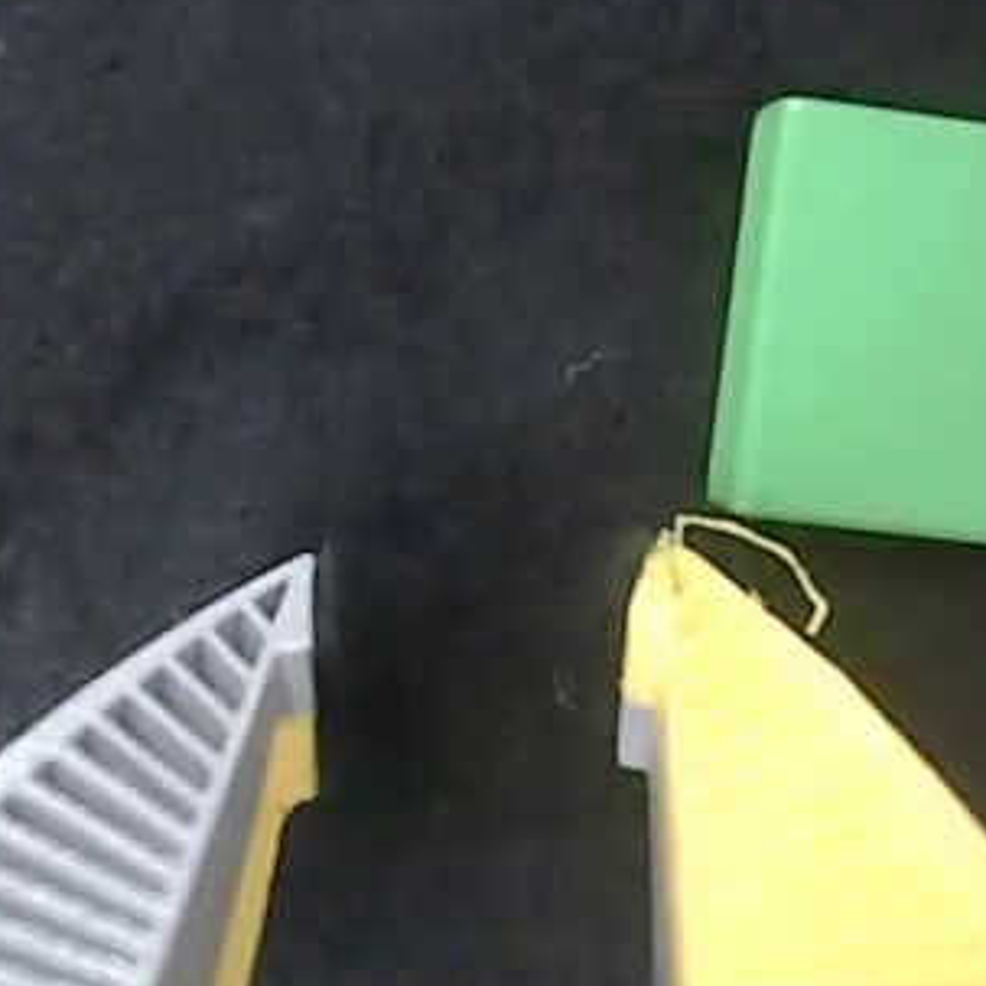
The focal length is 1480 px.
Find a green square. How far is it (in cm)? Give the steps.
Position in the image: (938, 314)
Edges: (915, 535), (970, 123)
Apparent span = sqrt((970 - 915)**2 + (535 - 123)**2) = 416 px
Actual span ~ 3.4 cm
Distance from the camera = focal length * actual span / apparent span = 1480 * 3.4 / 416 = 12.1 cm
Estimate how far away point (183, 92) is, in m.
0.126
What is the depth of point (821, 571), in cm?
13.1
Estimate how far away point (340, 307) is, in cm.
12.8
